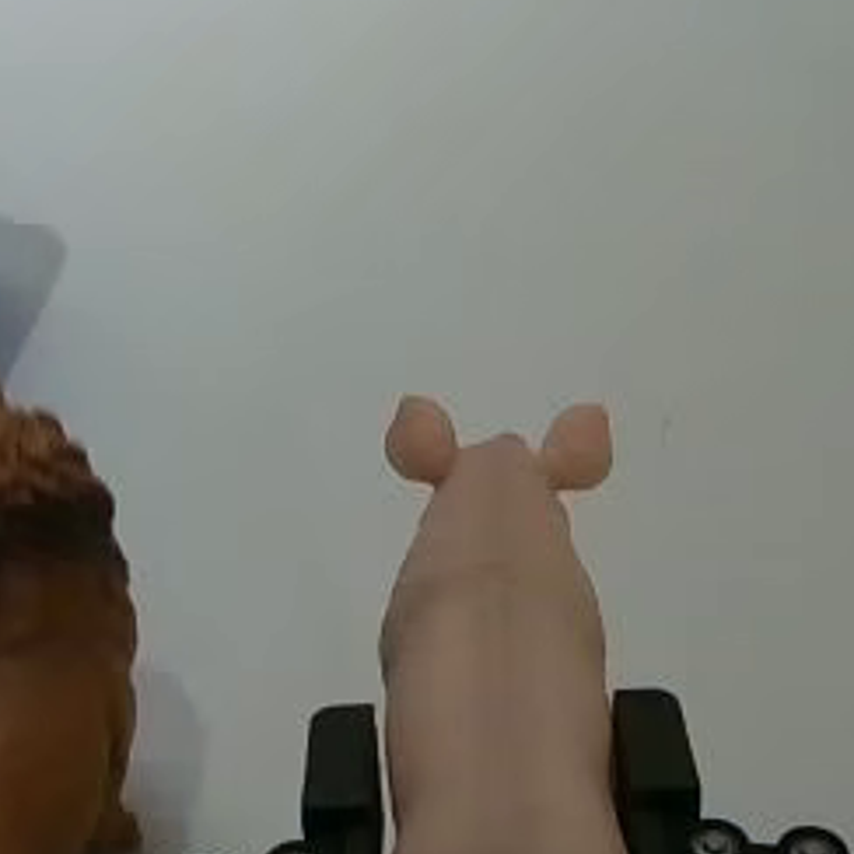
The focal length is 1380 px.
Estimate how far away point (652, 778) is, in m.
0.153
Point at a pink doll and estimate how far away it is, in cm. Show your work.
Pixel: (488, 603)
Edge pixels: (387, 716), (607, 713)
Span in the image = √((607 − 387)² + (716 − 713)²) = 220 px
True span ≈ 2.6 cm
Depth = focal length × true span / span in the image = 1380 × 2.6 / 220 = 16.3 cm
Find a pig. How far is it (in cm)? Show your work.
Pixel: (488, 708)
Edge pixels: (387, 716), (607, 713)
Span in the image = √((607 − 387)² + (716 − 713)²) = 220 px
True span ≈ 2.6 cm
Depth = focal length × true span / span in the image = 1380 × 2.6 / 220 = 16.3 cm
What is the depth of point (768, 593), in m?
0.258
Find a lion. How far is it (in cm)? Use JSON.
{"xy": [5, 677], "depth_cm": 17.1}
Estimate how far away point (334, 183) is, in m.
0.342
